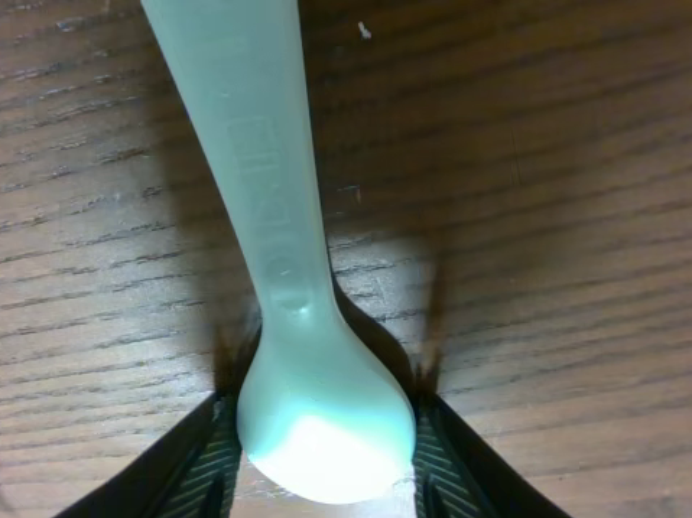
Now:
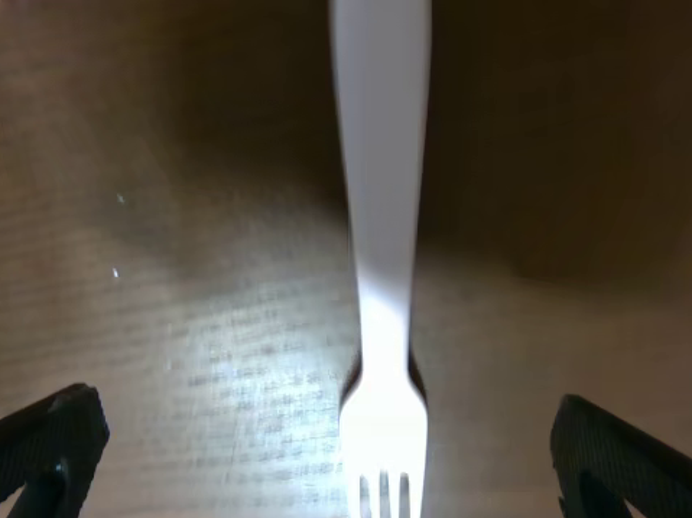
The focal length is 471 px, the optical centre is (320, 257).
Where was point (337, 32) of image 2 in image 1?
out of view
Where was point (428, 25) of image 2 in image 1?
out of view
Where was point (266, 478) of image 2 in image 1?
out of view
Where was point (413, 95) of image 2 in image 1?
out of view
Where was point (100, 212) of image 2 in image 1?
out of view
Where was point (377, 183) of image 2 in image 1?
out of view
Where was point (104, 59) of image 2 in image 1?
out of view
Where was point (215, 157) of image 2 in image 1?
out of view
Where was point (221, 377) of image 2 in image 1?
out of view
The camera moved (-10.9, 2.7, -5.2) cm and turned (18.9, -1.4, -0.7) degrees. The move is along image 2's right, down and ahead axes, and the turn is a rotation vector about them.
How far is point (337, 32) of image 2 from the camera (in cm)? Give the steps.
In image 1: out of view, so can't triangulate
Depth ≈ 11.2 cm
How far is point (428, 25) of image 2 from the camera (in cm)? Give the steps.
In image 1: out of view, so can't triangulate
Depth ≈ 11.2 cm
